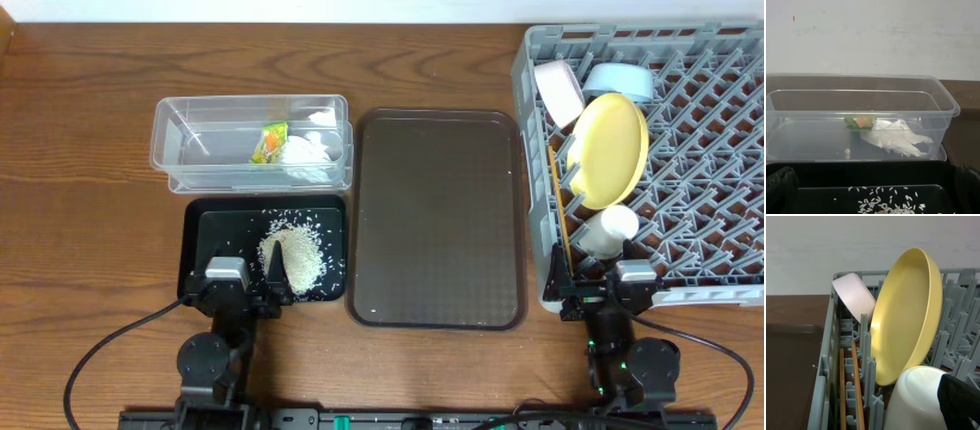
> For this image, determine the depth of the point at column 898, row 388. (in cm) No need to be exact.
18
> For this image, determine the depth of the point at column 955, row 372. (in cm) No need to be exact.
25
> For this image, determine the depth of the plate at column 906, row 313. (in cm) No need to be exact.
31
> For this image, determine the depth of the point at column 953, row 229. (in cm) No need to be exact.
55
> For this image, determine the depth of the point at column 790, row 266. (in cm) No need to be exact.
54
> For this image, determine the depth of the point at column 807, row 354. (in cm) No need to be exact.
35
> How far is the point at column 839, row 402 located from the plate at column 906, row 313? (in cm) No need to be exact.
16
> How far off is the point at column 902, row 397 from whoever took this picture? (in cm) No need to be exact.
17
